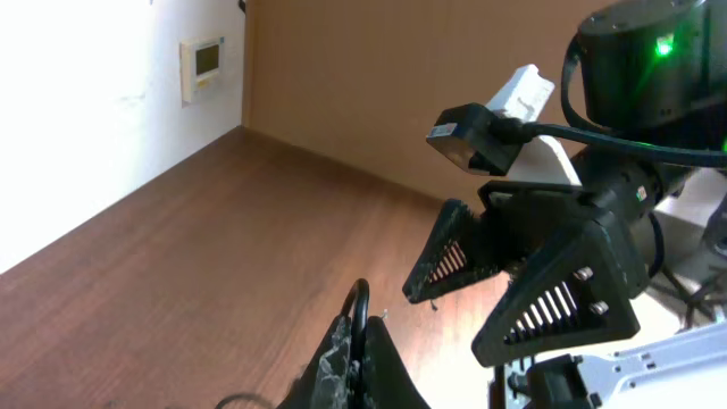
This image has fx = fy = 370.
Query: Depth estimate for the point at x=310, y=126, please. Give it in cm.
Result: I'd say 97.9 centimeters.
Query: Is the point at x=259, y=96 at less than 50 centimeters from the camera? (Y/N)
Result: N
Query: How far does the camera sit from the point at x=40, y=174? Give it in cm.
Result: Approximately 52.9 centimeters.
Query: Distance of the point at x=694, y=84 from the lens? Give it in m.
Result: Somewhere near 0.191 meters.
